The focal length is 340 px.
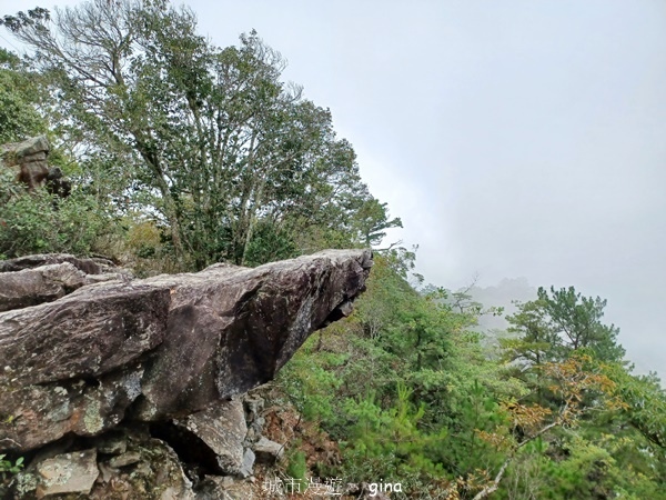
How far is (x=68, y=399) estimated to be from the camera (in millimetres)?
3412

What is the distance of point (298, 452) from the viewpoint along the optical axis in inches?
270

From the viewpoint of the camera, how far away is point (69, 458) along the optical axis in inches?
136

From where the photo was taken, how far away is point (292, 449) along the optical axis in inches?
280

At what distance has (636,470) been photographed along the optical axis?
24.2 feet

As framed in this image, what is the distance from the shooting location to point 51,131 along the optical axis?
468 inches

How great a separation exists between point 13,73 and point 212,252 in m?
8.20

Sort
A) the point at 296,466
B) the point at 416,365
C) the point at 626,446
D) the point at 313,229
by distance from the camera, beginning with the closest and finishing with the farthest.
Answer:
the point at 296,466, the point at 626,446, the point at 416,365, the point at 313,229

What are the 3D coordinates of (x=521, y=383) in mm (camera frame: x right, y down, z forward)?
(6300, 4478, 11383)

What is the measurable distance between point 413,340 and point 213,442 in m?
7.41

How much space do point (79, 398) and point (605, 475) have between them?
9148mm

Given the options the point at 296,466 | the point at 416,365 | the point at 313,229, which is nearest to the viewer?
the point at 296,466

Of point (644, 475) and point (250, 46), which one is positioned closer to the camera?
point (644, 475)

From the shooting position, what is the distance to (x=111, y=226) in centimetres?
909

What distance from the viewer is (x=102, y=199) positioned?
9.05m

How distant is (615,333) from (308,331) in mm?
18630

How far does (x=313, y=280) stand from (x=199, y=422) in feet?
8.27

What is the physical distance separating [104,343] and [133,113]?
8459 mm

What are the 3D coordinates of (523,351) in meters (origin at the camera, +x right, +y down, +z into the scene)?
(9.79, 5.22, 17.48)

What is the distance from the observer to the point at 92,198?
8.28m

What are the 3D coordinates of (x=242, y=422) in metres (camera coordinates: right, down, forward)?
(-1.41, 2.70, 5.31)

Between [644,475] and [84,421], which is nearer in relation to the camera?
[84,421]

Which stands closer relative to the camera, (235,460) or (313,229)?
(235,460)
